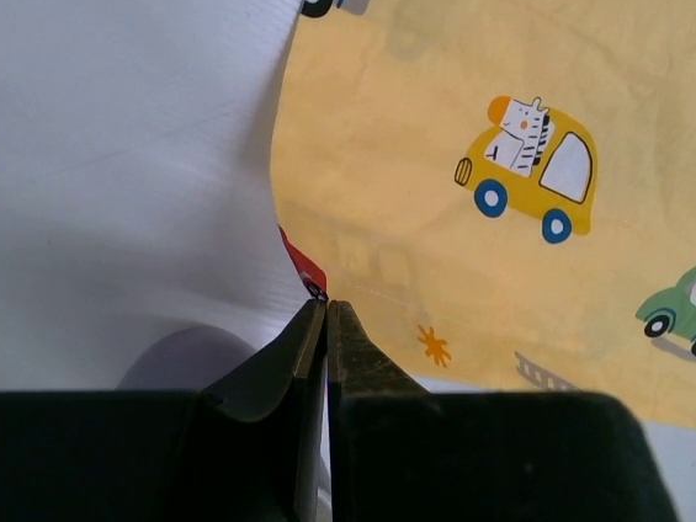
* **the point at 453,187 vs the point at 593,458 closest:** point at 593,458
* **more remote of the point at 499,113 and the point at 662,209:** point at 662,209
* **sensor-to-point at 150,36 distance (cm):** 17.3
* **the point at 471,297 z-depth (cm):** 25.8
